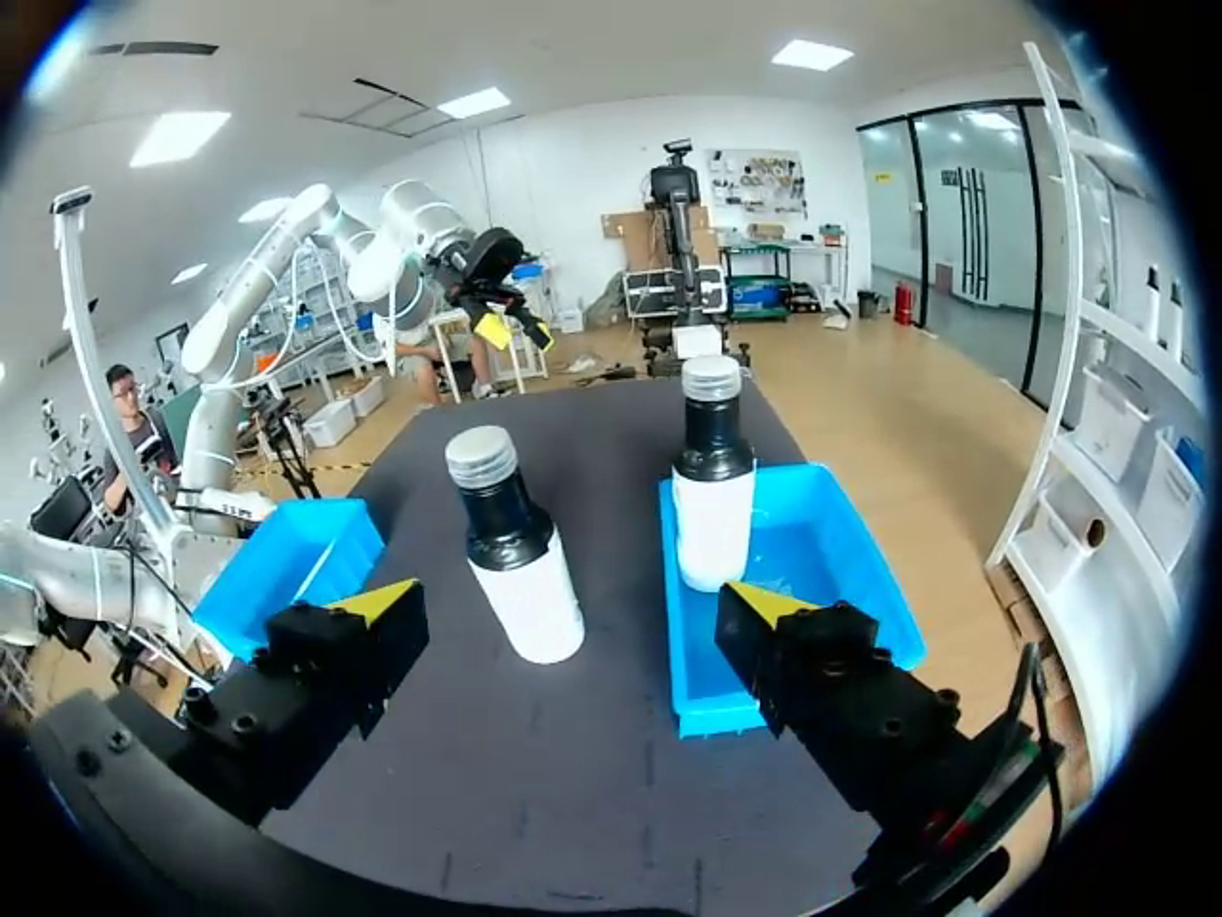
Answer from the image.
What's the depth to the bottle seen at (516,553)?

I'd say 0.238 meters.

Tell me the width of the bottle seen at (516,553) in the real world.

It measures about 0.060 meters.

Tell me the distance between the bottle seen at (516,553) and the grey cap seen at (482,457).

Roughly 0.066 meters.

